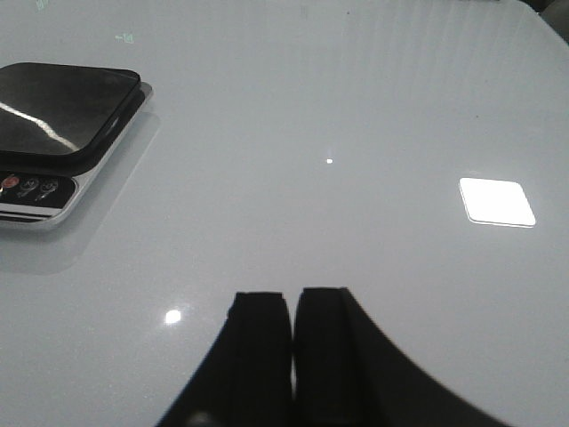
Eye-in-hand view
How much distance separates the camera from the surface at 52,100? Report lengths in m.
0.374m
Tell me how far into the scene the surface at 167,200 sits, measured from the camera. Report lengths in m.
0.339m
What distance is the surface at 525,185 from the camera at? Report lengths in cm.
36.5cm
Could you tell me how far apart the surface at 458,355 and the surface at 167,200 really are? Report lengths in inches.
8.9in
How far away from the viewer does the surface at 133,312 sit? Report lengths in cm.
26.3cm
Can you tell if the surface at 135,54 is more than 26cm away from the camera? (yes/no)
yes
